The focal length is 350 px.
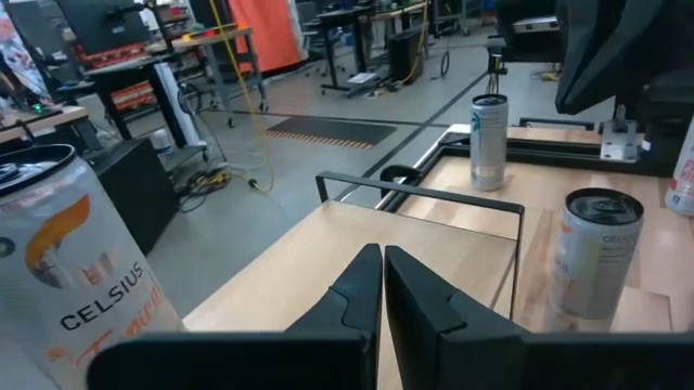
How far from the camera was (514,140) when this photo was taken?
0.724m

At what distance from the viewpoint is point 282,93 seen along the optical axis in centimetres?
494.9

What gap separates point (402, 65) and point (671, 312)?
430.1 cm

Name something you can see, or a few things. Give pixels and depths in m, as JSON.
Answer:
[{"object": "black rail", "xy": [434, 195], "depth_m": 0.295}]

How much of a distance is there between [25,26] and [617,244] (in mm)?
4490

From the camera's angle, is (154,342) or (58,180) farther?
(58,180)

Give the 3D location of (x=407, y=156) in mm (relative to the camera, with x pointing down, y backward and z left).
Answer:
(-318, -2675, -433)

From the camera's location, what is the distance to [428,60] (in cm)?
504.4

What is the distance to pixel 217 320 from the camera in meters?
0.257

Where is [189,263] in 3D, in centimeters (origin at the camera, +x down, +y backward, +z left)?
(37.6, -200.6, 92.2)

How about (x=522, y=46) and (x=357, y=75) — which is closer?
(x=522, y=46)

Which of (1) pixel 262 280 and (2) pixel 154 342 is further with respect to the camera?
(1) pixel 262 280

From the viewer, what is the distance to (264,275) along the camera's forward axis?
292mm

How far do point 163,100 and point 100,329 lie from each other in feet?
11.379

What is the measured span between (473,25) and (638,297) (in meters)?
6.302

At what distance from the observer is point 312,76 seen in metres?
5.302

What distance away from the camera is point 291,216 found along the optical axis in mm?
2240

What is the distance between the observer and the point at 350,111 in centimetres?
382.0
